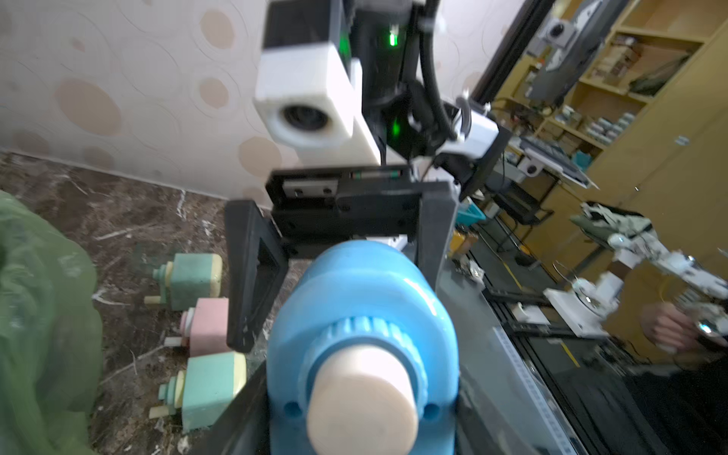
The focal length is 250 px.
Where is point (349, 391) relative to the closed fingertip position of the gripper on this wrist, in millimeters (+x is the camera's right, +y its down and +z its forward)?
(-3, -16, -38)

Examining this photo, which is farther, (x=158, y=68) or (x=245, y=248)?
(x=158, y=68)

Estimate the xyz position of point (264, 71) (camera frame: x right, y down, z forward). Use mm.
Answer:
(-35, -52, 92)

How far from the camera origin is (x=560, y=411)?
56.9 centimetres

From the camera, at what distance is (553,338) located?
750 millimetres

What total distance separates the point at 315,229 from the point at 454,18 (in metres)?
0.589

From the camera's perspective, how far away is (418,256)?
0.445 feet

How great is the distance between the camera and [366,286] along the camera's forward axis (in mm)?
70

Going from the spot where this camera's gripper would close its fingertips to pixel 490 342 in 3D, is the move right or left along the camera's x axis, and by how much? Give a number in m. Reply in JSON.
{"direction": "right", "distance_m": 0.323}

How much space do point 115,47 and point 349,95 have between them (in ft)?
2.126

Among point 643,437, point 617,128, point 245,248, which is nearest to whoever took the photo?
point 245,248

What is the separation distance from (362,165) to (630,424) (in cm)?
100.4

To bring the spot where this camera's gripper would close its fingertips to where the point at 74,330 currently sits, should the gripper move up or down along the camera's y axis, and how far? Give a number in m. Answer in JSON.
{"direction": "down", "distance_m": 0.026}

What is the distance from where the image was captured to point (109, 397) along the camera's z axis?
12.02 inches

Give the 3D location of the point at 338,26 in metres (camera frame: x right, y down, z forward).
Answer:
(-0.008, -0.068, 0.092)

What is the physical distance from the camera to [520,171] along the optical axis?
0.722 metres

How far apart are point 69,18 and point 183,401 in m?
0.633

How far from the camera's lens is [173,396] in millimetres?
280

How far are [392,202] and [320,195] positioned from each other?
0.167 feet

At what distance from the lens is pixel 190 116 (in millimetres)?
568

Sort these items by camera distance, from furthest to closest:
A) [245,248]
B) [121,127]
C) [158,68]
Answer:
1. [121,127]
2. [158,68]
3. [245,248]

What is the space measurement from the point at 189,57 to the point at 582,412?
3.762ft

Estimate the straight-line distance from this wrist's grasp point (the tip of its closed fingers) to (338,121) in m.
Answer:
0.090

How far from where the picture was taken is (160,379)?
33.6 centimetres

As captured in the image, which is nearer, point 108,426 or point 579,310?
point 108,426

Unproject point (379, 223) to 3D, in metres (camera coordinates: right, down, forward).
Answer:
(0.012, -0.002, 0.171)

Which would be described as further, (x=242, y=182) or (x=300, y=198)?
(x=242, y=182)
